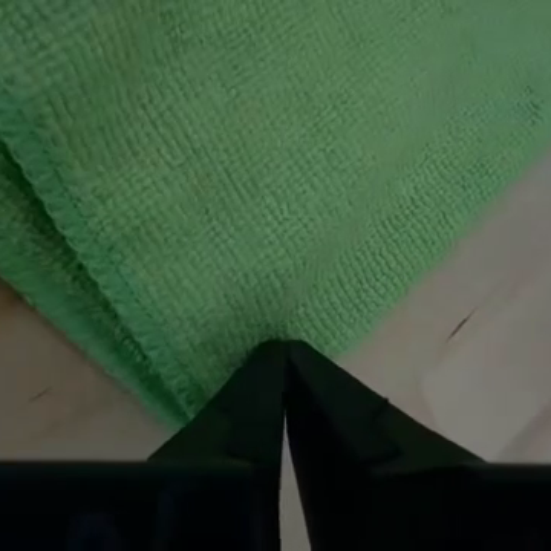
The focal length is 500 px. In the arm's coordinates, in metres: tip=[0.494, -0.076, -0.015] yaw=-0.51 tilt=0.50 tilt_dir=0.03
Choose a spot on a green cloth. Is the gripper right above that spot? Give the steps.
Green cloth: pixel (211, 166)
Where the gripper would land: (286, 366)
Gap right in the image ≈ -0.020 m
Gap up in the image ≈ 0.042 m
Image right, in the arm's axes = (cos(yaw), sin(yaw)) = (cos(-0.51), sin(-0.51)) = (0.873, -0.488)
Image up, in the arm's axes = (-sin(yaw), cos(yaw)) = (0.488, 0.873)
Move = gap right × image right + gap up × image up = -0.020 × (0.873, -0.488) + 0.042 × (0.488, 0.873) = (0.003, 0.046) m
New position = tip + move = (0.494, -0.076) + (0.003, 0.046) = (0.497, -0.030) m
Distance to move = √(0.003² + 0.046²) = 0.046 m
Lined up (within 0.02 m)? 0.046 ≥ 0.02, so no
